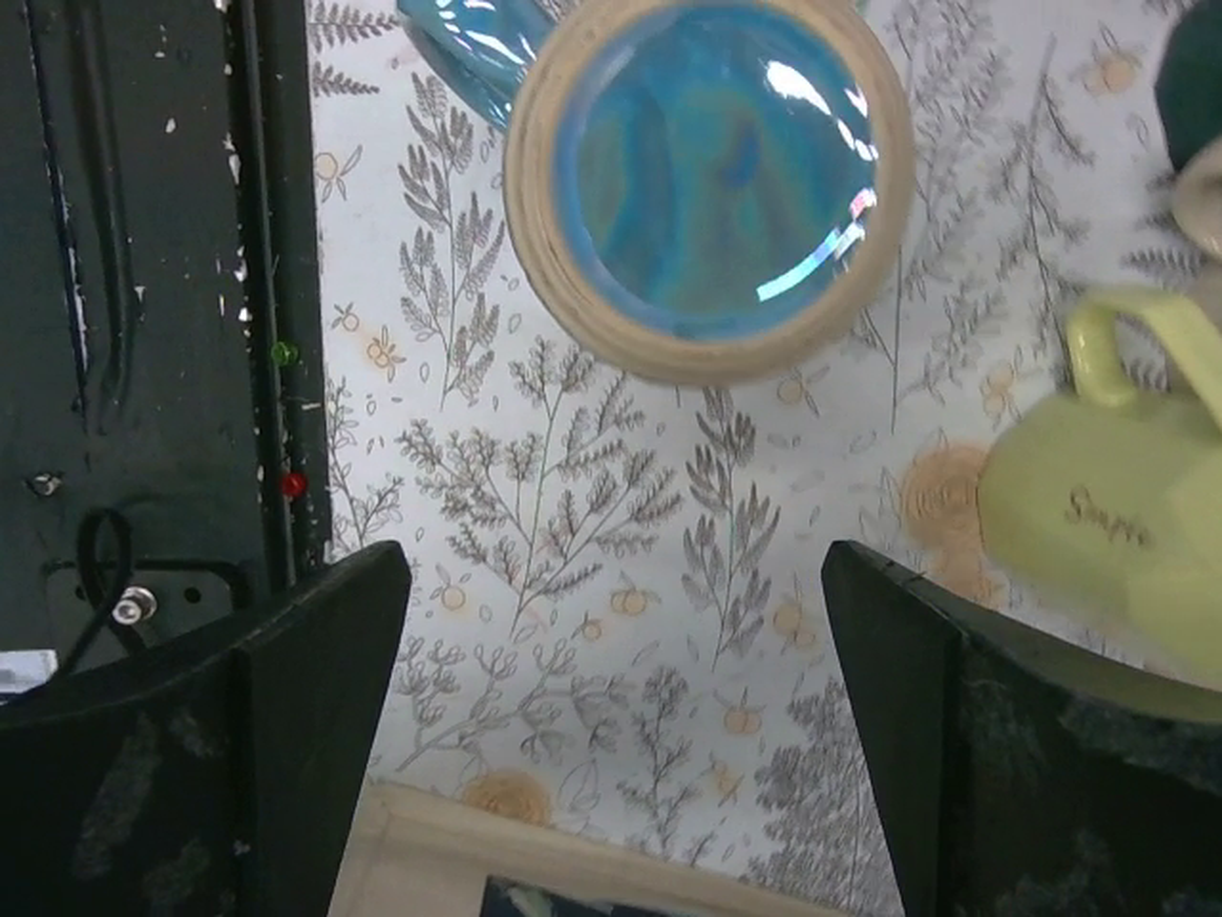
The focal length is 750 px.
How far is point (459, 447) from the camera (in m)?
0.274
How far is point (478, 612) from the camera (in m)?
0.289
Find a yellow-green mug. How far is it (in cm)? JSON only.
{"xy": [1100, 491], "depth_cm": 21.9}
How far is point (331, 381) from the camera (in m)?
0.267
